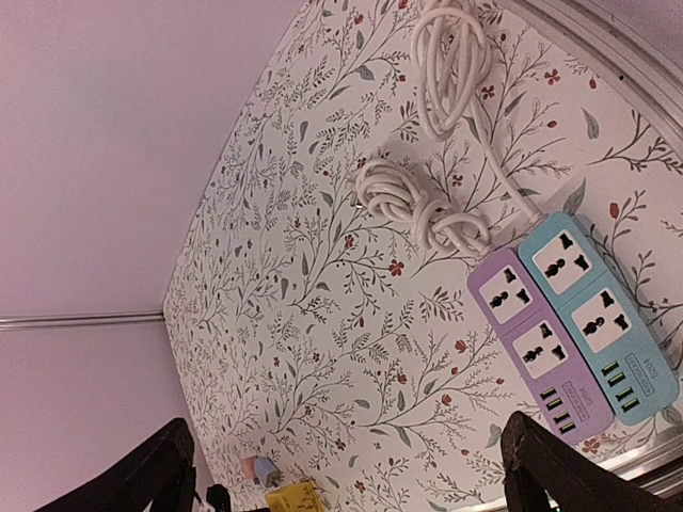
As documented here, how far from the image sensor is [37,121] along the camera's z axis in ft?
1.422

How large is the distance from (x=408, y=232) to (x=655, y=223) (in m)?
0.229

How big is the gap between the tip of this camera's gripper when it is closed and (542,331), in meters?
0.196

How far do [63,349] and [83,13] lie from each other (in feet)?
2.961

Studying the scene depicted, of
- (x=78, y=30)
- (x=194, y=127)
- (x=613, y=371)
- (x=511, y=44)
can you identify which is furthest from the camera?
(x=194, y=127)

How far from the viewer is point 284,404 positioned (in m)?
0.531

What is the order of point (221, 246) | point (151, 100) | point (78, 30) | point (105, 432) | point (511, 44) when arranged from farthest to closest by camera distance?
point (105, 432) > point (221, 246) > point (151, 100) > point (78, 30) > point (511, 44)

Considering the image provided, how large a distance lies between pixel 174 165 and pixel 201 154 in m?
0.060

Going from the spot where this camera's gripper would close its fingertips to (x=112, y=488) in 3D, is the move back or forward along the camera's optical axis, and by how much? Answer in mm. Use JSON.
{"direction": "back", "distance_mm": 38}

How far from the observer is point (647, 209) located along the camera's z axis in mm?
194

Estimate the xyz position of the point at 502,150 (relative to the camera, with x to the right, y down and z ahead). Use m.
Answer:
(0.135, -0.088, 0.282)

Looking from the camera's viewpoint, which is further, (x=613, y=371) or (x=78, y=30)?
(x=78, y=30)

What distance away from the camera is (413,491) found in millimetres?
345

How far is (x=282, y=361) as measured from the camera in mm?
530

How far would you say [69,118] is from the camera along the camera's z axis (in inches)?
18.46

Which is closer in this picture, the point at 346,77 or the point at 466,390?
the point at 466,390

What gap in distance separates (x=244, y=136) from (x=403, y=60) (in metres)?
0.364

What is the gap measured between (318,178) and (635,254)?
369mm

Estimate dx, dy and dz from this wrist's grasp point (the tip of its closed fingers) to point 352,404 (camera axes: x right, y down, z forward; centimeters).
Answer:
(1.0, 13.0, 32.5)

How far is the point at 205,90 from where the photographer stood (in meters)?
0.566

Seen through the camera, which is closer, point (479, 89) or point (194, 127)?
point (479, 89)

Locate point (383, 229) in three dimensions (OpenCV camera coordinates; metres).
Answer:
(0.043, -0.025, 0.383)

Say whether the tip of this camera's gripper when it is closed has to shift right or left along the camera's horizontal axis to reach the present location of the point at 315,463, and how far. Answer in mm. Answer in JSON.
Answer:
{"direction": "left", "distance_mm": 42}

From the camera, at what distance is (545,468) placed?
67mm

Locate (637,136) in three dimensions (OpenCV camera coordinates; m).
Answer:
(0.214, -0.086, 0.195)

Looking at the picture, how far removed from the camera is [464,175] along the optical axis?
310 mm

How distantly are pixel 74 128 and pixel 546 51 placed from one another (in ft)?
2.252
